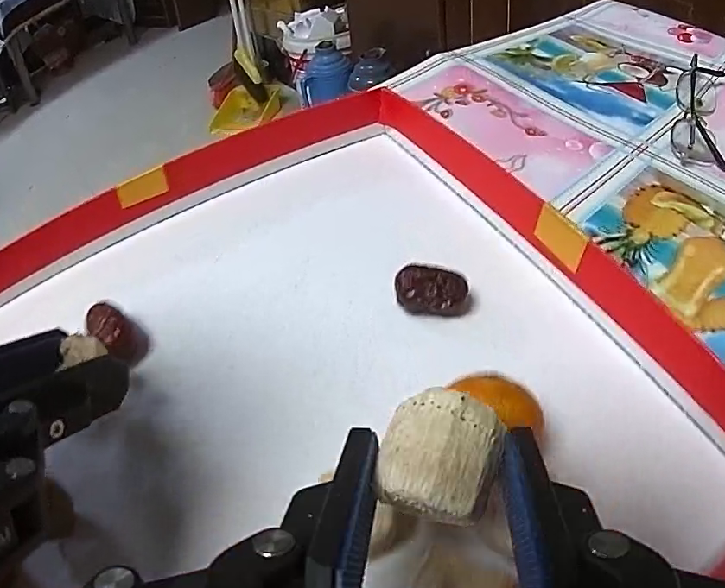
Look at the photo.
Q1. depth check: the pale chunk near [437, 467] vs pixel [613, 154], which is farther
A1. Pixel [613, 154].

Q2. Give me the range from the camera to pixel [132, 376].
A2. 18.5cm.

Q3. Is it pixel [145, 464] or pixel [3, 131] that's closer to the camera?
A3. Pixel [145, 464].

